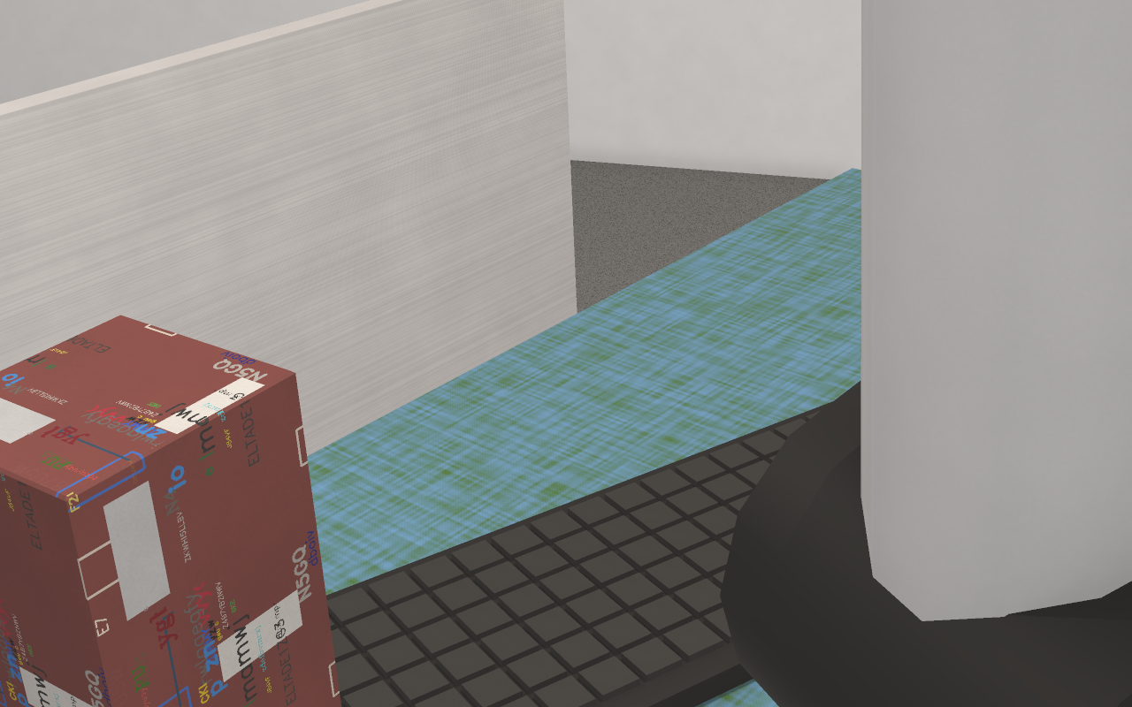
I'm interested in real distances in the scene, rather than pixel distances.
how far point 1013,553 from point 315,126
Round it. Reply in plain English.
Measured in 3D, the distance from point 1013,553 to point 315,126 is 81 cm.

what depth is point 578,623 at
Round it. Reply in plain English.
The distance from the camera to point 578,623 is 58 cm.

Tell which is farther away: point 282,557 or point 876,569. Reply in plain English.
Measured from the camera, the farther of point 282,557 and point 876,569 is point 282,557.

What depth does the camera see point 942,275 at? Round it. Reply in plain English.
From where the picture was taken, point 942,275 is about 28 cm away.

What's the distance to point 1013,553 from the camera position? Round it. Reply in plain English.
The camera is separated from point 1013,553 by 30 cm.

Work out how far point 315,126 is from the camera's viewpoint. Round it. Reply in plain English.
Point 315,126 has a depth from the camera of 104 cm.

Where along the depth axis is point 1088,276, counting from the camera? Round it. Reply in plain English.
Point 1088,276 sits 27 cm from the camera.

